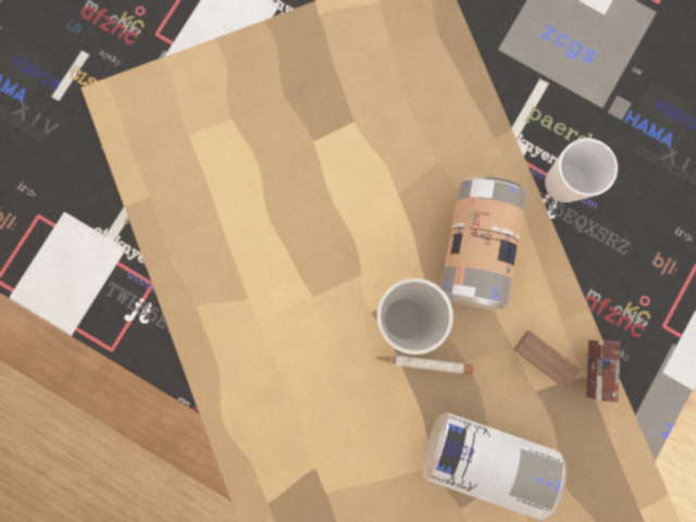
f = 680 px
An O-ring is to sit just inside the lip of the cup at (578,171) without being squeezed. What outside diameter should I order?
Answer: 2.1 in
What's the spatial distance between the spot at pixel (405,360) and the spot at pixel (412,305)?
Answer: 2.2 in
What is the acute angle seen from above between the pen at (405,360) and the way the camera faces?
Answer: 87 deg
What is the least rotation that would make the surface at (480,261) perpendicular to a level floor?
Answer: 80 deg
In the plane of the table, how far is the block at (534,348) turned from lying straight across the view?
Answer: 38 deg
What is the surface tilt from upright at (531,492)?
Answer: 76 deg
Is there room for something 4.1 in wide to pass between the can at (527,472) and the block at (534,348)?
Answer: no
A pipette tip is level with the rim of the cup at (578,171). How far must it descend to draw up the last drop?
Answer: 2.5 in
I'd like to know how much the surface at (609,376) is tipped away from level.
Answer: 0 deg
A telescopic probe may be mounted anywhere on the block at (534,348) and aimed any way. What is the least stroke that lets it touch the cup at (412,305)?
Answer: 3.6 in
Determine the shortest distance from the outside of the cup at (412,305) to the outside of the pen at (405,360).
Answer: 0.6 in
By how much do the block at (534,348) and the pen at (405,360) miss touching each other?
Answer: 1.8 in
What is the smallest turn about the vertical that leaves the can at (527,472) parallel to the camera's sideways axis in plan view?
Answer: 19 deg
